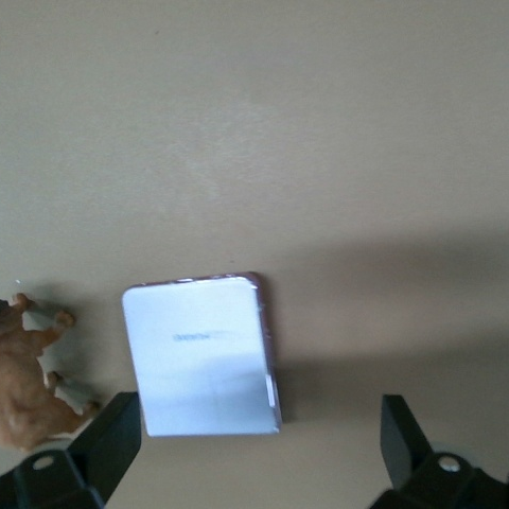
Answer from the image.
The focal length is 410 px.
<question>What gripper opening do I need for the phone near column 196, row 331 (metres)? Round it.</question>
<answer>0.07 m</answer>
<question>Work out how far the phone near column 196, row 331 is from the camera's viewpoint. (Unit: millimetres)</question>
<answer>210 mm</answer>
